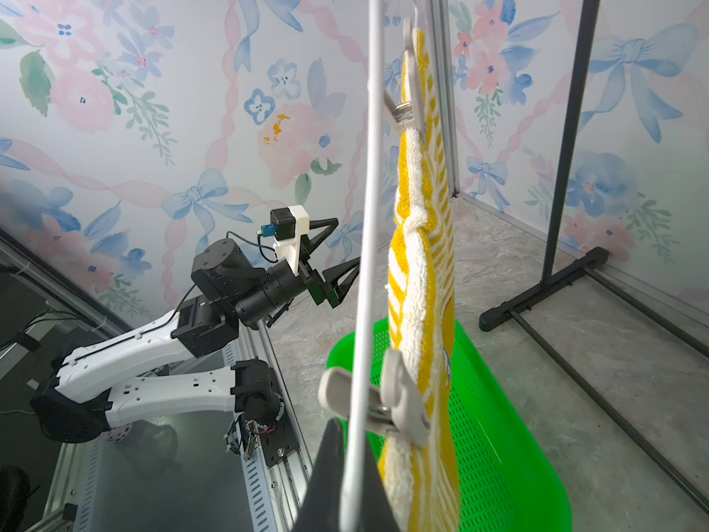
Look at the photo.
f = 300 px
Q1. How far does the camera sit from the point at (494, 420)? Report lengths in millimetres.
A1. It's roughly 475mm from the lens.

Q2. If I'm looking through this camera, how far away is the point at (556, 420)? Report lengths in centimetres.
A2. I'd estimate 49.3cm.

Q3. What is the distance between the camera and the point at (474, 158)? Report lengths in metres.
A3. Roughly 0.864m.

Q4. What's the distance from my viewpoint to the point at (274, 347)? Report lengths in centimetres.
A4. I'd say 77.8cm.

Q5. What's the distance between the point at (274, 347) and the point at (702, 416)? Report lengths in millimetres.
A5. About 798mm.

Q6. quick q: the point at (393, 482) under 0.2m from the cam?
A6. Yes

